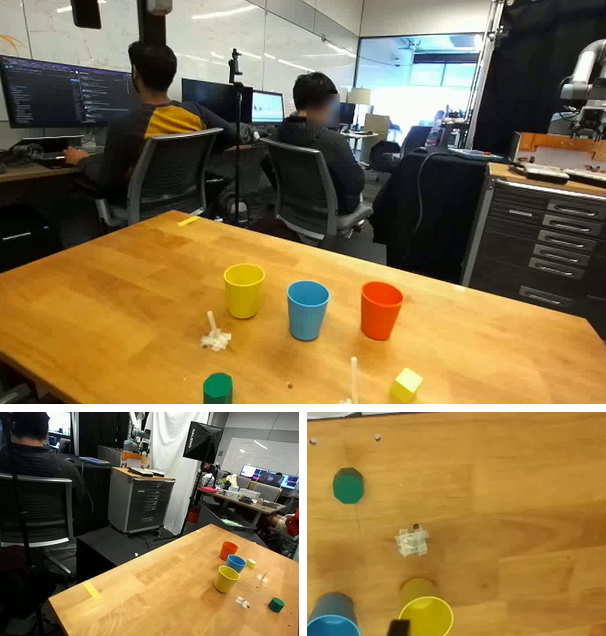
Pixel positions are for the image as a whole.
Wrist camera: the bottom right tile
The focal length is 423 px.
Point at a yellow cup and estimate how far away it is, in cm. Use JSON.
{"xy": [429, 618], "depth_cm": 63.3}
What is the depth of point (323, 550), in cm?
60.0
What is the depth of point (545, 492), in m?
0.620
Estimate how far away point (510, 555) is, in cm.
65.9
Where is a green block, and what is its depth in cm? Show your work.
Position in the image: (348, 488)
Endpoints: (348, 467), (348, 503)
Size in the image = 503 − 467 = 36 px
Physical size ≈ 4.8 cm
Depth = focal length × physical size / size in the image = 423 × 4.8 / 36 = 56.4 cm
